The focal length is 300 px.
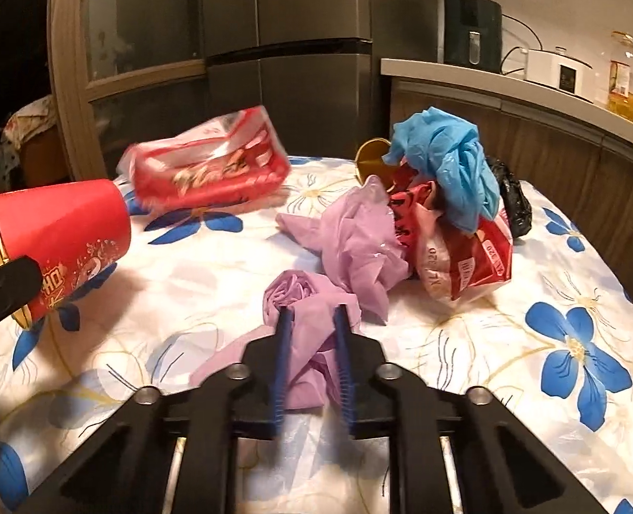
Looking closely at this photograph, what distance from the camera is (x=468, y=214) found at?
0.12 meters

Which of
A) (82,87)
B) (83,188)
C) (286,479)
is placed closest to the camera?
(286,479)

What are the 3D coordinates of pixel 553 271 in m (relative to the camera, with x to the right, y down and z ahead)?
(0.206, 0.016, 0.200)

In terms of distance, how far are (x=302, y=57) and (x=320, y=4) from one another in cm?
17.1

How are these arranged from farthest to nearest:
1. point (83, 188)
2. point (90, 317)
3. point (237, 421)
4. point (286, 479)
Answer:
point (90, 317), point (83, 188), point (286, 479), point (237, 421)

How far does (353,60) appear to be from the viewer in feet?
2.07

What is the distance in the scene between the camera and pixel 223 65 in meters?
0.91

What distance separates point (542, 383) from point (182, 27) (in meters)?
1.47

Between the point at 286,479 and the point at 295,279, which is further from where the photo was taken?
the point at 295,279

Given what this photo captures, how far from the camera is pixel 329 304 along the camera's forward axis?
12.4 centimetres

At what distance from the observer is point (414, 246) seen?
5.91 inches

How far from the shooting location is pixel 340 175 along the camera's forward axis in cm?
34.3

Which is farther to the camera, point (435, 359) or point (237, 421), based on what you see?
point (435, 359)

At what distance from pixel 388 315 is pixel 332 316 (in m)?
0.06

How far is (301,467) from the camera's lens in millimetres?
100

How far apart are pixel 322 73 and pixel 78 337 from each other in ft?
2.63

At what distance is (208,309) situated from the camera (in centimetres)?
16.9

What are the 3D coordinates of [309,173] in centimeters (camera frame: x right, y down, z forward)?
(-0.8, -9.7, 34.2)

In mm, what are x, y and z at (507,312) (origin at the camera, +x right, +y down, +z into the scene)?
(119, 36, 157)

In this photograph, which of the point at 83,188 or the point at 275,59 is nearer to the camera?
the point at 83,188

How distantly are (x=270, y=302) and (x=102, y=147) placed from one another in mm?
1122

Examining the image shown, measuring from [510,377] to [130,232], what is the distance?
0.23m

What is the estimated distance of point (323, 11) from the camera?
0.59 meters
